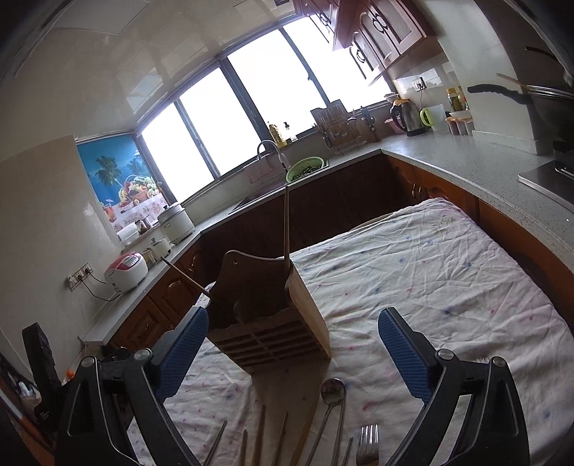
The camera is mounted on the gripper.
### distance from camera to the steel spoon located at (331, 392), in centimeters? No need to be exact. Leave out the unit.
22

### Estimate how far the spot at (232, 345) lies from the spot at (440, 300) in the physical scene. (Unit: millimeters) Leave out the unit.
306

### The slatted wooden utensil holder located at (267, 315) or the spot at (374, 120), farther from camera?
spot at (374, 120)

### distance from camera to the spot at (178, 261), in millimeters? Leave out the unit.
1340

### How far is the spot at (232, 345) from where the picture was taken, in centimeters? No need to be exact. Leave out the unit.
28

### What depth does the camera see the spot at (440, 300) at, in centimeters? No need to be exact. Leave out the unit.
26

